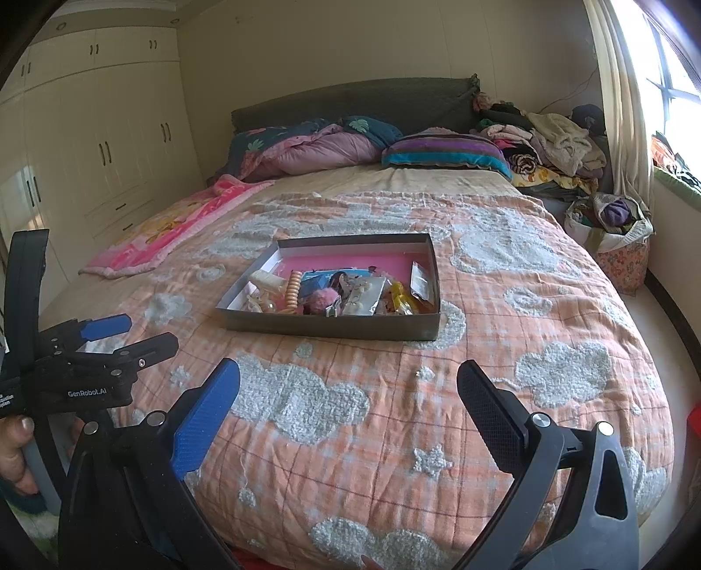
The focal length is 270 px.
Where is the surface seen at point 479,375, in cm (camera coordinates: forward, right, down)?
(9.1, 5.1, 3.4)

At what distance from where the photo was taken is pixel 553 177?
3.864 feet

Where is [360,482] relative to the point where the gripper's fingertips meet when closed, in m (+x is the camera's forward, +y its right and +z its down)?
(0.057, 0.009, 0.130)

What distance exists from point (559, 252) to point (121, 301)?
1.01m

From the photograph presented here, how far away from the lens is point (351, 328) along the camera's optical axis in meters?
0.31

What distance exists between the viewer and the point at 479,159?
104.6 centimetres

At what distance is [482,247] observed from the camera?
477mm

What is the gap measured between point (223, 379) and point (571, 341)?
37.3cm

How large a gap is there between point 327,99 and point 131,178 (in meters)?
1.90

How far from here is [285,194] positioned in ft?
3.06

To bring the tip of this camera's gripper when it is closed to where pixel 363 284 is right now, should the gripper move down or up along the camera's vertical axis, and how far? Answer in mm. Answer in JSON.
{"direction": "up", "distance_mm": 40}

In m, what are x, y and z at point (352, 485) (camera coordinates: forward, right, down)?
(0.185, 0.003, 0.170)

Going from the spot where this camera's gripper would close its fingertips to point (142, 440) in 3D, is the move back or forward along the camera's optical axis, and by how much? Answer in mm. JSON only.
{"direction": "back", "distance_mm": 76}

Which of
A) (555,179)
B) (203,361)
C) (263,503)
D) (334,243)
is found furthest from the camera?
(555,179)

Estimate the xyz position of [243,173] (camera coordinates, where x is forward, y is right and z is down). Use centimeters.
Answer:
(136.1, -60.1, -64.8)

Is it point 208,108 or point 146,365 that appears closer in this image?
point 146,365

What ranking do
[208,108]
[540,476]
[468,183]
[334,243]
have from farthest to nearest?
[208,108] > [468,183] > [334,243] > [540,476]

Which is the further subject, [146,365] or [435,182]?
[435,182]

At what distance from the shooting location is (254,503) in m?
0.18

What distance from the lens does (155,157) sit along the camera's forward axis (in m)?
1.93

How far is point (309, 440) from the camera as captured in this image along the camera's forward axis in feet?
0.74

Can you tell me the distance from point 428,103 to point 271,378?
213.0 centimetres

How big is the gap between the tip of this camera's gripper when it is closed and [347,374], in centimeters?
16.9

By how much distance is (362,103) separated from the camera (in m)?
1.76

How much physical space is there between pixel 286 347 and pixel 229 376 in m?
0.23

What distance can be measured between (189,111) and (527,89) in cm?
333.5

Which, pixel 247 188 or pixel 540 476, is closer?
pixel 540 476
